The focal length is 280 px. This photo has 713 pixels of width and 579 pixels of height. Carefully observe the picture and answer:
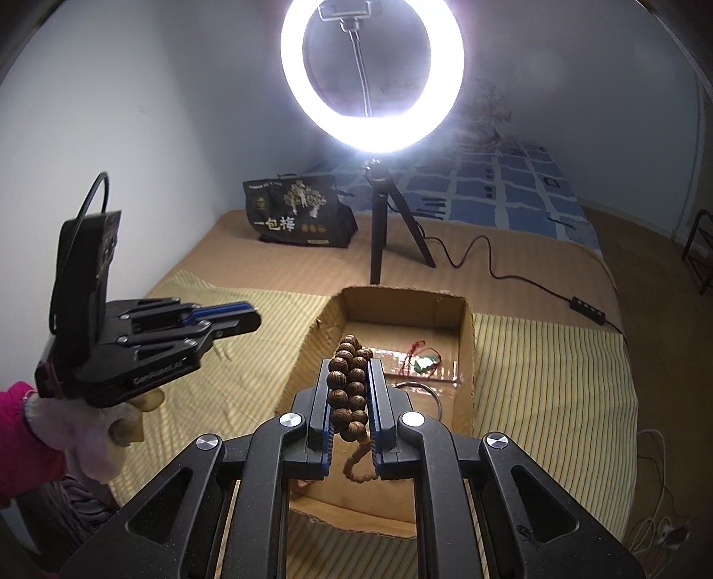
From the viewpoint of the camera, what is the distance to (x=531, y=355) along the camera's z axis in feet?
0.94

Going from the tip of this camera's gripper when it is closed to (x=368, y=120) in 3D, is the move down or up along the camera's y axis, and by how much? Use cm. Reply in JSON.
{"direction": "up", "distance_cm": 25.4}

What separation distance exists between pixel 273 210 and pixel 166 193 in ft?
1.07

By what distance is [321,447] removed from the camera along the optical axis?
0.231 feet

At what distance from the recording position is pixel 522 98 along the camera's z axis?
91.5cm

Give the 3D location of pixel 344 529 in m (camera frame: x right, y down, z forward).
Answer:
(-0.005, 0.176, 0.151)

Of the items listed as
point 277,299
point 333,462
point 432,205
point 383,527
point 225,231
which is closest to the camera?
point 383,527

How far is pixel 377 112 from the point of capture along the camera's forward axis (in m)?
0.27

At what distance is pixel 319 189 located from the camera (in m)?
0.47

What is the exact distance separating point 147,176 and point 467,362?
0.76m

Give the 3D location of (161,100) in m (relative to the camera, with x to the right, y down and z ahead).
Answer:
(-0.484, -0.501, 0.437)

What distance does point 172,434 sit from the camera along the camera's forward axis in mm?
292

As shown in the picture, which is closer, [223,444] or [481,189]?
[223,444]

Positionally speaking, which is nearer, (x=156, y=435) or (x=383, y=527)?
(x=383, y=527)

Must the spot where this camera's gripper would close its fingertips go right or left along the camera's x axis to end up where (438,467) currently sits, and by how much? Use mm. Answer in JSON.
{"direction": "right", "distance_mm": 21}

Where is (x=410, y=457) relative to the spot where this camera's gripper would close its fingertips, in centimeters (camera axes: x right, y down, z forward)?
(1.6, 1.0, -6.2)

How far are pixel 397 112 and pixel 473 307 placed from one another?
0.915 feet

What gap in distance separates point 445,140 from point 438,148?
0.05 meters

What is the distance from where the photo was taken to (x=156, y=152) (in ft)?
1.60

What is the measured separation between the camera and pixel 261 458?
0.06m

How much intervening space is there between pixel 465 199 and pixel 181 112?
79.8cm

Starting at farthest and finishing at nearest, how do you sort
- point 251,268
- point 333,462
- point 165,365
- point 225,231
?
point 225,231, point 251,268, point 333,462, point 165,365

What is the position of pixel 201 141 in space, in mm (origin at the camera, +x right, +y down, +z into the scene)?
(-420, -434, 594)

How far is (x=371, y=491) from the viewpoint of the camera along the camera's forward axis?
0.712 ft

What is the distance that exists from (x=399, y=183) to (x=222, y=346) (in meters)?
0.66

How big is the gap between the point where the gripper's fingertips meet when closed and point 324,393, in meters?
0.04
